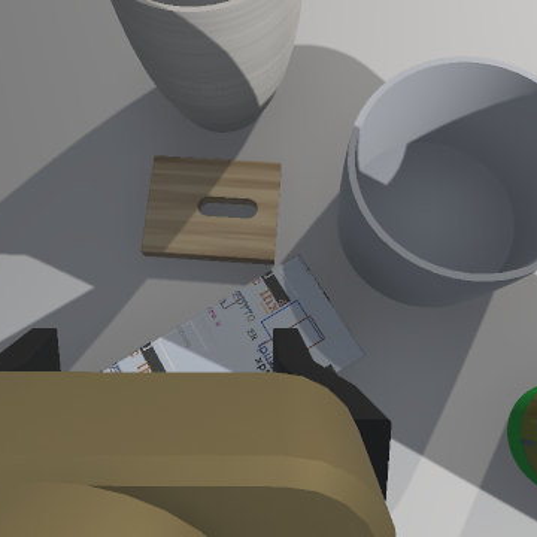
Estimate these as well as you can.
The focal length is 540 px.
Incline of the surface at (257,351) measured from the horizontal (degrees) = 0
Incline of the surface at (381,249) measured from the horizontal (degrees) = 90
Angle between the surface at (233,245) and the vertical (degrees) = 90
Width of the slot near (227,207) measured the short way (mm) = 11
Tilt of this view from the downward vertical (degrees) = 15
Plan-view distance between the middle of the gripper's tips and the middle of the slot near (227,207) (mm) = 89
